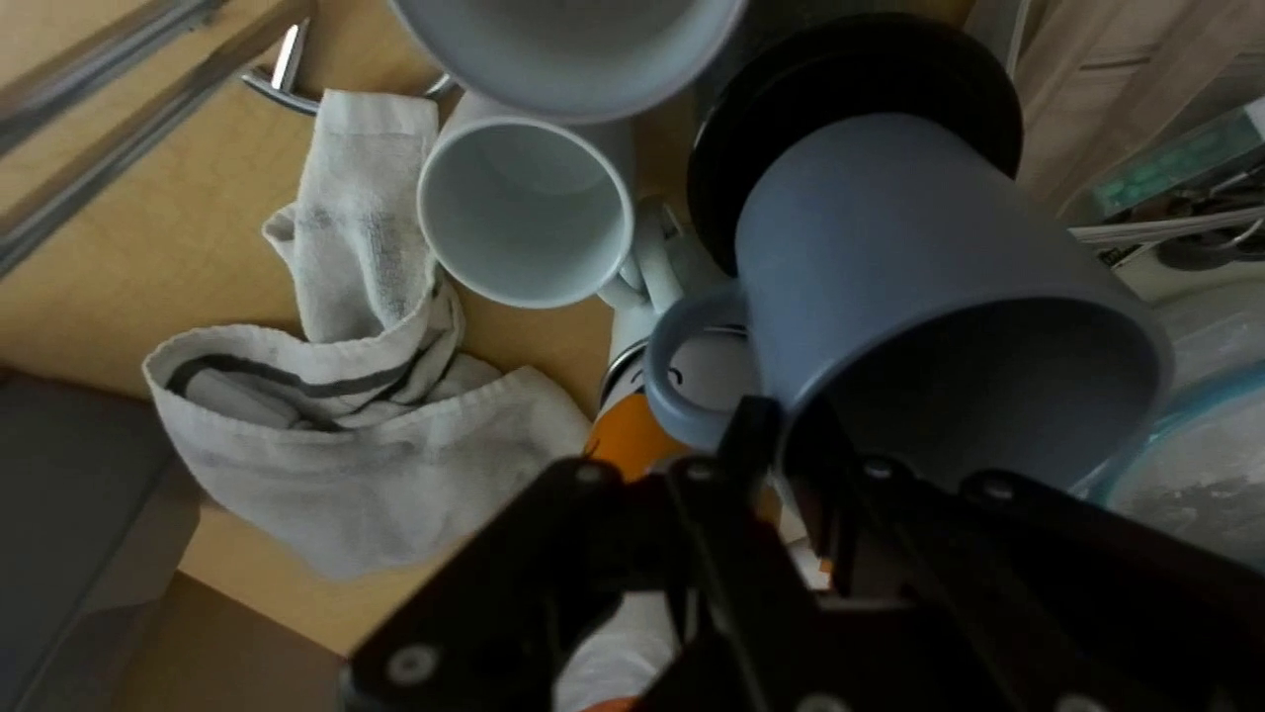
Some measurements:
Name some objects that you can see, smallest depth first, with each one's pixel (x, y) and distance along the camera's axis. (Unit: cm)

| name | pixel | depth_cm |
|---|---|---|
| white mug | [578, 61] | 19.8 |
| black round lid | [815, 78] | 21.1 |
| orange and white can | [716, 368] | 27.5 |
| white mug | [521, 210] | 31.4 |
| clear plastic container | [1198, 478] | 34.3 |
| white cloth | [368, 443] | 40.4 |

